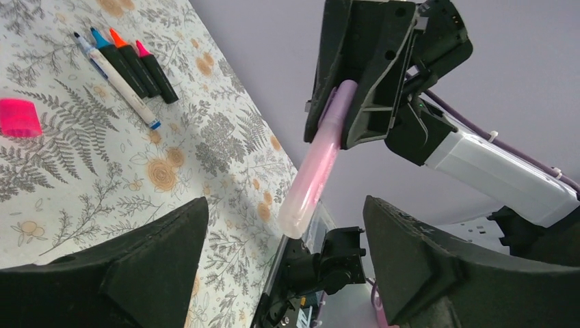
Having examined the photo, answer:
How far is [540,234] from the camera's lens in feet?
1.203

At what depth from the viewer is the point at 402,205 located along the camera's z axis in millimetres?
781

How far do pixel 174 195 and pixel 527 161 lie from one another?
462mm

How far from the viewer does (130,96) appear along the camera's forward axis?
0.372 m

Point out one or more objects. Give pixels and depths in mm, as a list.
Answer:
- pale pink barrel [318,157]: 168 mm
- loose pink cap [19,117]: 253 mm

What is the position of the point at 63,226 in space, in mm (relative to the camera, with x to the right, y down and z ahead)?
(-204, 53, 261)

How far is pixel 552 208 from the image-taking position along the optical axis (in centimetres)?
34.8

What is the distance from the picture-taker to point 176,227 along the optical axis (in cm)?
10.0

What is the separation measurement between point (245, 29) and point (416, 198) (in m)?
0.588

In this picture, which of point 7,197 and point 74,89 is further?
point 74,89

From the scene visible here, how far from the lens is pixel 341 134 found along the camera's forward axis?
185mm

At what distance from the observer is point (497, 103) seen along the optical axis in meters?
0.602

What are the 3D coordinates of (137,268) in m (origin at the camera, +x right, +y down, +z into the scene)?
(-0.039, 0.026, 0.075)

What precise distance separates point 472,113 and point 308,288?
1.629ft

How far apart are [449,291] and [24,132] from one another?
338mm

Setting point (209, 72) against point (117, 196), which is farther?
point (209, 72)

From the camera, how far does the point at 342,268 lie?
44.2cm

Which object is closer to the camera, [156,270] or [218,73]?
[156,270]
